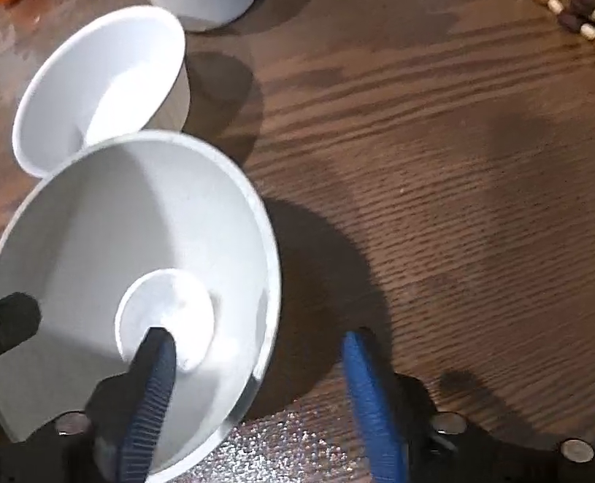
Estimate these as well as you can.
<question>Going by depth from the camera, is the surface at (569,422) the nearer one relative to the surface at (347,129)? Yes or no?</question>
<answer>yes</answer>
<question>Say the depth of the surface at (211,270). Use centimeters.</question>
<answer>19.7 cm</answer>
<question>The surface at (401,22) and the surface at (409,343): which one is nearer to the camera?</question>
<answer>the surface at (409,343)</answer>
